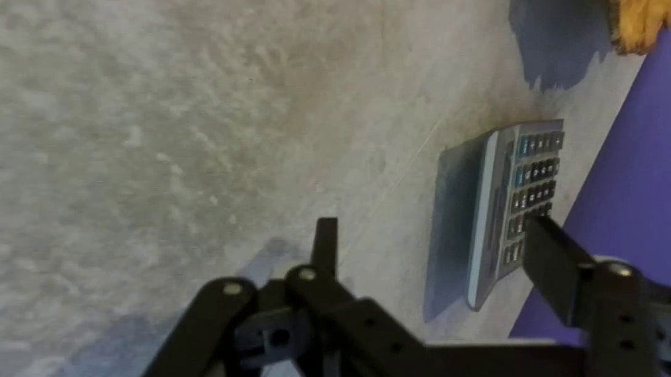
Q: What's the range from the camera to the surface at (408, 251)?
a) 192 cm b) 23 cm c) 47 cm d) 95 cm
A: b
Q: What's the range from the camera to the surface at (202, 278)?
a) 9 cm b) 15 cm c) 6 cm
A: b
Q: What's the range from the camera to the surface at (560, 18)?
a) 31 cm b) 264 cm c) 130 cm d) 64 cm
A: a
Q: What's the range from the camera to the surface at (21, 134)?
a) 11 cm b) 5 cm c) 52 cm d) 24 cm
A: a
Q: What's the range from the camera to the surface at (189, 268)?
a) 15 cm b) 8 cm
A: a
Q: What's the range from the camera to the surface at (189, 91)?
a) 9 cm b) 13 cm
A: b
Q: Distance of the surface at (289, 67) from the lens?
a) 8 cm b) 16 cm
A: b
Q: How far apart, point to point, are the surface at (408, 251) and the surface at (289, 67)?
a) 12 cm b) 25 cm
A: a
